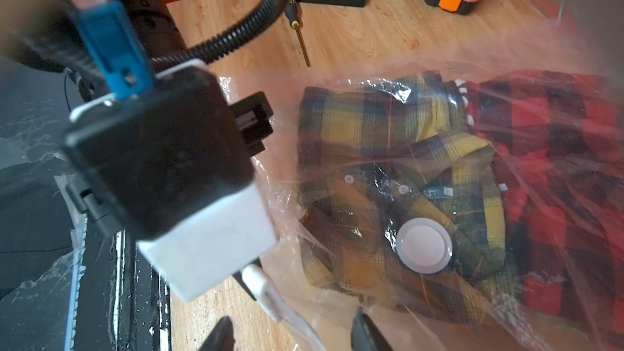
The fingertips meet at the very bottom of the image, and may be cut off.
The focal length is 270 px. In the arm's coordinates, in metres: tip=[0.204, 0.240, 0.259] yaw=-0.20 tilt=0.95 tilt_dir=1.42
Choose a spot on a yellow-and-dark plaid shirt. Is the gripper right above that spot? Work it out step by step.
Yellow-and-dark plaid shirt: at (366, 132)
Going straight down, the gripper lands at: (306, 331)
Gap right in the picture ≈ 0.095 m
Gap up in the picture ≈ 0.250 m
Picture right, in the arm's axes = (cos(yaw), sin(yaw)) = (cos(-0.20), sin(-0.20)) = (0.980, -0.199)
Picture up, in the arm's axes = (-sin(yaw), cos(yaw)) = (0.199, 0.980)
Move = gap right × picture right + gap up × picture up = 0.095 × (0.980, -0.199) + 0.250 × (0.199, 0.980) = (0.143, 0.226) m
New position = tip + move = (0.204, 0.240) + (0.143, 0.226) = (0.347, 0.466) m
Length of the move = √(0.143² + 0.226²) = 0.267 m
Lined up (within 0.02 m)? 0.267 ≥ 0.02, so no
